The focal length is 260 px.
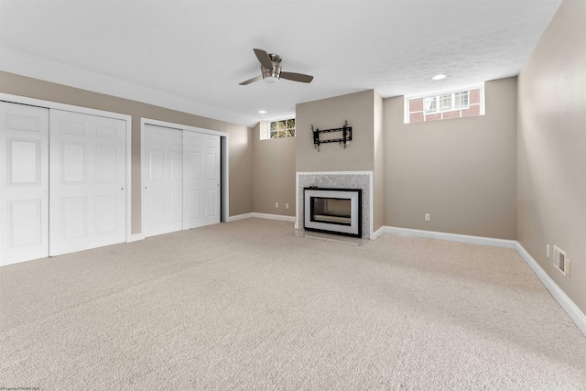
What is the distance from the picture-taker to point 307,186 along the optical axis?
5090 millimetres

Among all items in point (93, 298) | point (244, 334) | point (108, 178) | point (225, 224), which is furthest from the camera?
point (225, 224)

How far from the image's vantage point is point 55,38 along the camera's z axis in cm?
272

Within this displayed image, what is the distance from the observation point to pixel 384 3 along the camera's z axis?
2.18 m

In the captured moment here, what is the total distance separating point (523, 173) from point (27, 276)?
6035mm

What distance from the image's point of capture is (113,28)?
2527 mm

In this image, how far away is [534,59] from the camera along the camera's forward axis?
291 centimetres

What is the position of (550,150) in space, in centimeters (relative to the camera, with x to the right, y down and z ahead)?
(243, -42, 246)

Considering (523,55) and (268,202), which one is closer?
(523,55)

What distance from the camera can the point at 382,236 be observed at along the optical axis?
4.58 meters

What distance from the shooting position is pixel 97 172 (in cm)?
391

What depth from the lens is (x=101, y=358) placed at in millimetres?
1500

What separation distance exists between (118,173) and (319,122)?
351cm

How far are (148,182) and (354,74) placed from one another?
3.87 m

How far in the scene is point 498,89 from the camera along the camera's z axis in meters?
3.86

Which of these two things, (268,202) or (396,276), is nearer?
(396,276)

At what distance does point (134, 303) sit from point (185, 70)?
9.60 feet

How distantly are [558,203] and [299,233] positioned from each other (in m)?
3.43

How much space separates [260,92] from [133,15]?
2285 mm

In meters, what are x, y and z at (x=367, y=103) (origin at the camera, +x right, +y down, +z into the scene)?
(1.25, -1.54, 4.37)

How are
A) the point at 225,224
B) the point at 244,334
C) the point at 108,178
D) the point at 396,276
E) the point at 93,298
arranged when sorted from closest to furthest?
the point at 244,334 → the point at 93,298 → the point at 396,276 → the point at 108,178 → the point at 225,224

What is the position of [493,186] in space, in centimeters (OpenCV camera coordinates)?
(305, -14, 398)

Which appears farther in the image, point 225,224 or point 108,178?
point 225,224
